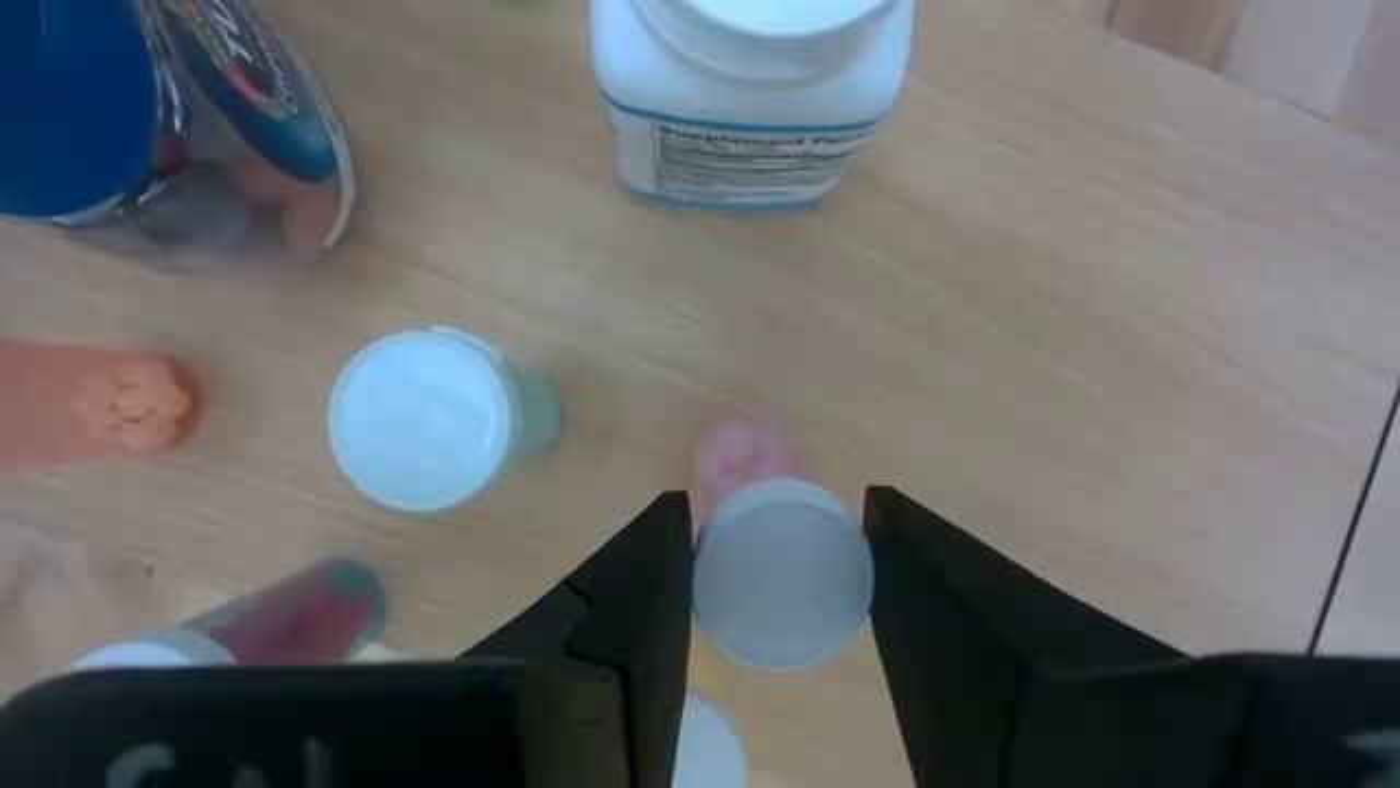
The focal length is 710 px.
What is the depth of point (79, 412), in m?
0.141
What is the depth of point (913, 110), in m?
0.168
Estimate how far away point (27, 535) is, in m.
0.199
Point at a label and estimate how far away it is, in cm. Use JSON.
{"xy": [755, 163], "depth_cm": 12.8}
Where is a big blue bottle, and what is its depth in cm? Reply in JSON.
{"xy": [154, 110], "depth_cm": 9.3}
